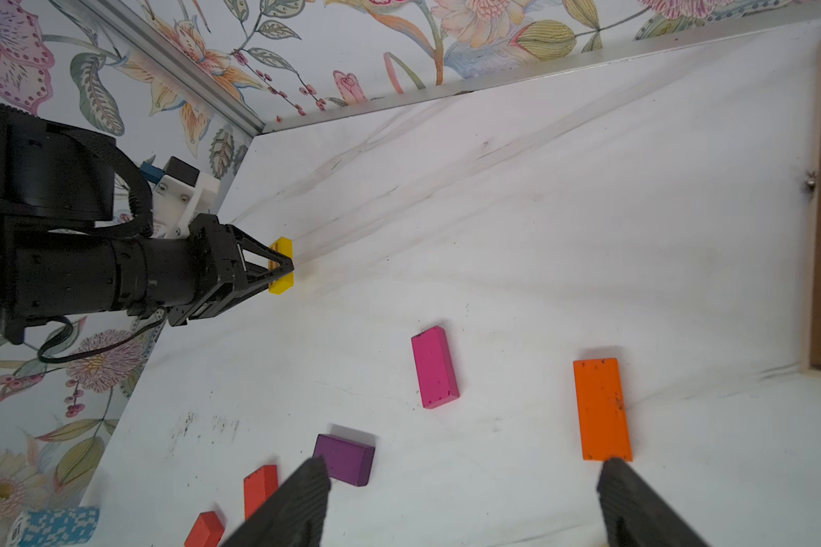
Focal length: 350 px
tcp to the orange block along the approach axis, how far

4.4 inches

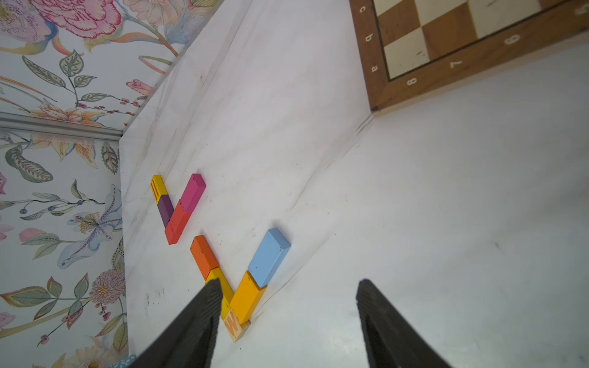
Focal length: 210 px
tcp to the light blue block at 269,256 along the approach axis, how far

4.2 inches

